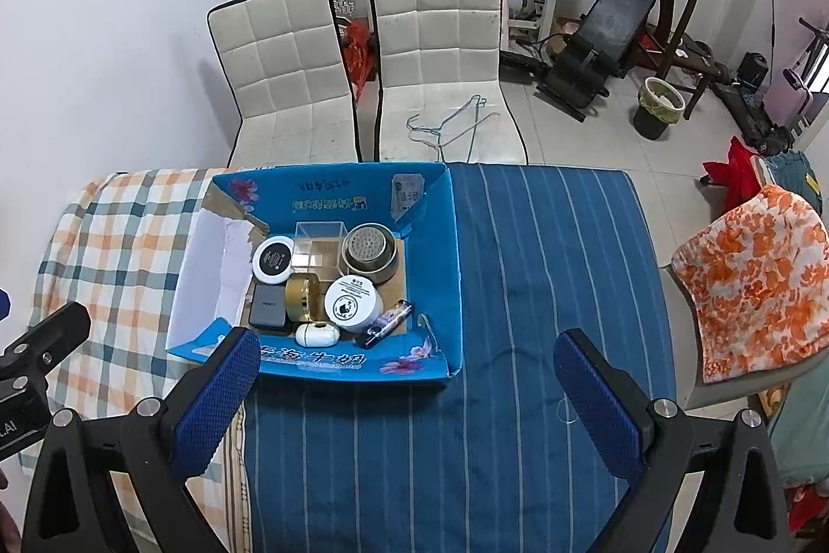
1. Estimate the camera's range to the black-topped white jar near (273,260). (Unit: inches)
18.9 inches
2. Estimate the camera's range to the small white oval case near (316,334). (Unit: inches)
16.5 inches
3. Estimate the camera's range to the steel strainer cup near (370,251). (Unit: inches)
17.4 inches
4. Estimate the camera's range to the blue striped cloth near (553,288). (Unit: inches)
18.5 inches
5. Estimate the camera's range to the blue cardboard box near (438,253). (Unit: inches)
16.4 inches
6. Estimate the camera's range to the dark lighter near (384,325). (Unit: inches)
16.8 inches
